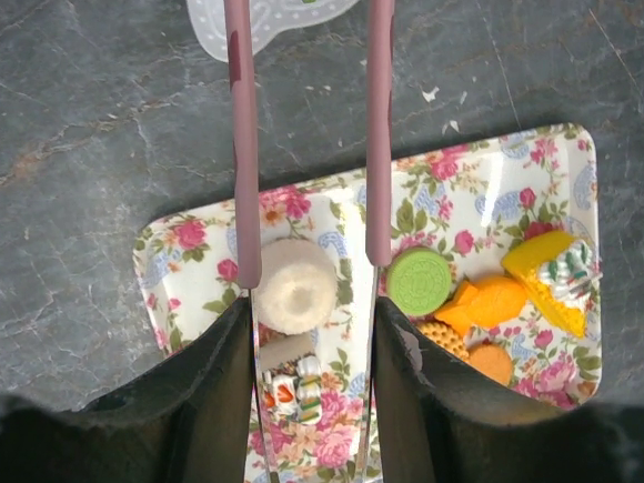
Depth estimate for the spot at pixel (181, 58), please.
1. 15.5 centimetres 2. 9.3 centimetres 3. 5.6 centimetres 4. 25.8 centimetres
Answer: 4
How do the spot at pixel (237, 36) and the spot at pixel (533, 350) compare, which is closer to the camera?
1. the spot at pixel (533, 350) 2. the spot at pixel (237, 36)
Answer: 2
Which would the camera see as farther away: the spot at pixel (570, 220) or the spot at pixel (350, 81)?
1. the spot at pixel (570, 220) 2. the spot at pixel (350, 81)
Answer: 1
